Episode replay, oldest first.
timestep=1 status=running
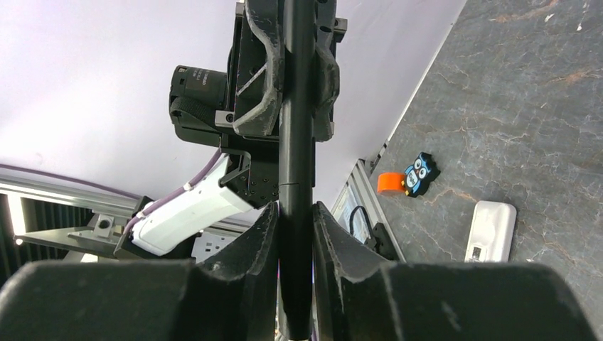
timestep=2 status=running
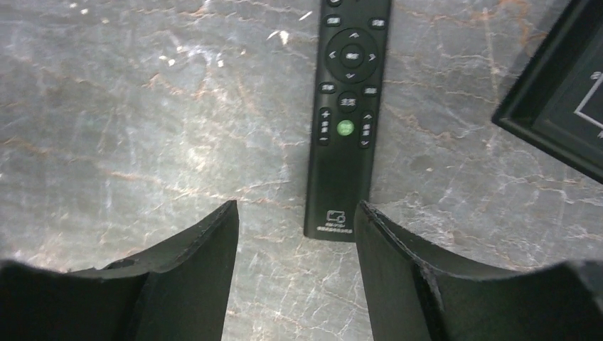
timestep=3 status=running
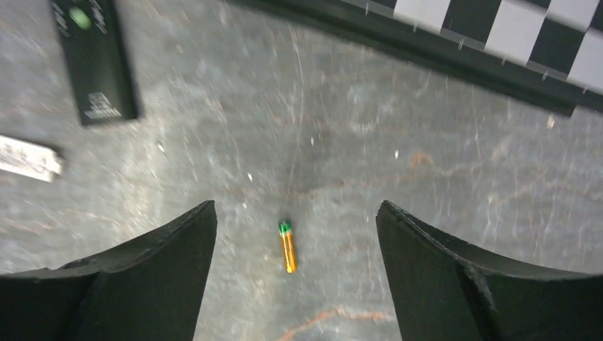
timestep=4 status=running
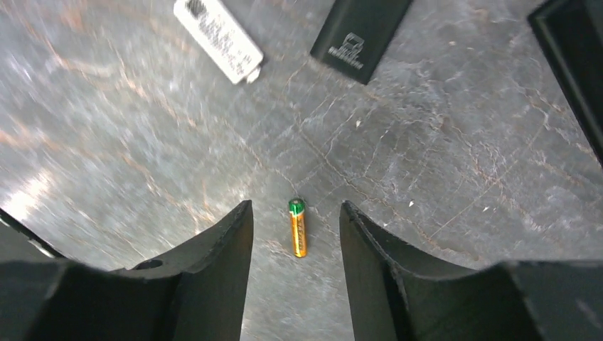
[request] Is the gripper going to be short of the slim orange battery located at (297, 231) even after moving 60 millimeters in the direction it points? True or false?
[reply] False.
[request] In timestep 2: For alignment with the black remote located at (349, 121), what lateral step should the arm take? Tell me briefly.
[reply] Maybe 30 millimeters right.
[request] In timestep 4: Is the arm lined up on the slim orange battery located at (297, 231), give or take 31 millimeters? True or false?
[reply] False.
